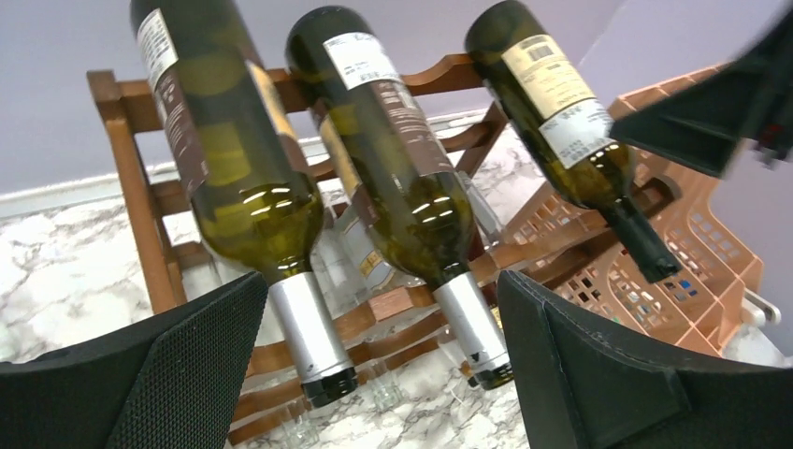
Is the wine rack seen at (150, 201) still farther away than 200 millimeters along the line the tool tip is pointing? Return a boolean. False
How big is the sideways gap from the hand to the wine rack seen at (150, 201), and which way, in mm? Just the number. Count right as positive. -148
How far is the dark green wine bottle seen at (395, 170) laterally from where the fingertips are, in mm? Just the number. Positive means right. +5
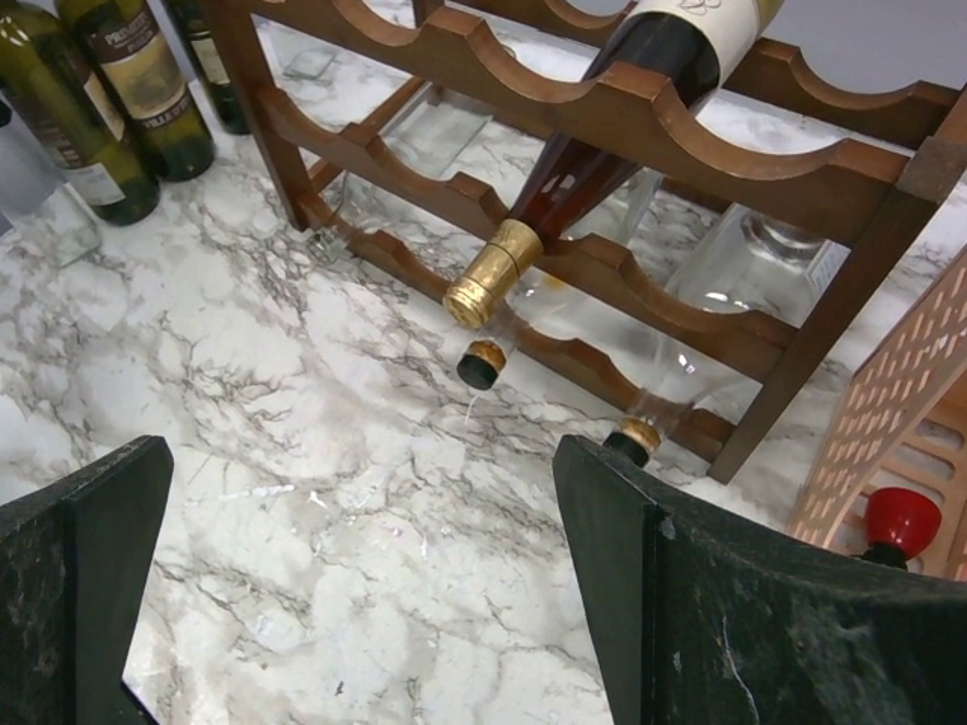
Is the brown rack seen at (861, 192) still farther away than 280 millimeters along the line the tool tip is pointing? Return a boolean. False
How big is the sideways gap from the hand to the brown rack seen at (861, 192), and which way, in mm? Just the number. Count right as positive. +177
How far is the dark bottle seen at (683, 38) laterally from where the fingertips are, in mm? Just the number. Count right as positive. +183
